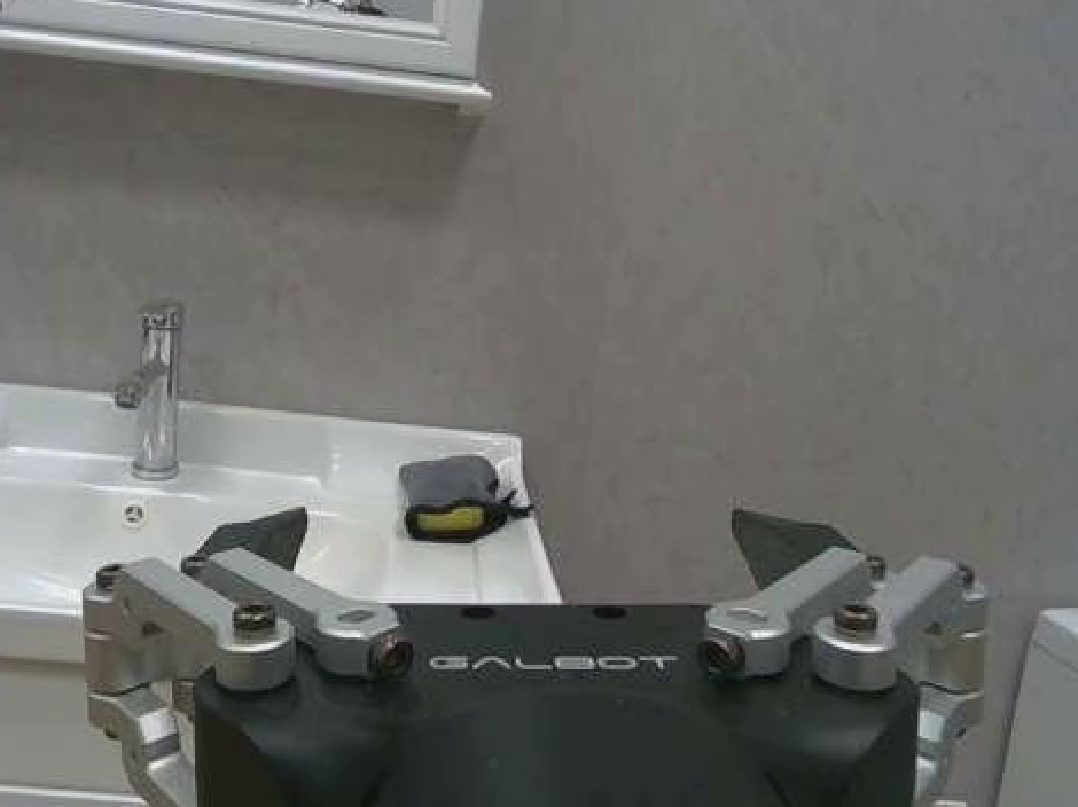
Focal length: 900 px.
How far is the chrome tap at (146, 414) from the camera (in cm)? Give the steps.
Actual span ≈ 19.4 cm
Edges: (145, 480), (150, 303)
Span in the image = sqrt((150 - 145)^2 + (480 - 303)^2) = 177 px
Distance = focal length * actual span / span in the image = 900 * 19.4 / 177 = 98.6 cm
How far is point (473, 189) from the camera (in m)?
1.018
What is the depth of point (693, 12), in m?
1.007
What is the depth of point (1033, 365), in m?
1.072
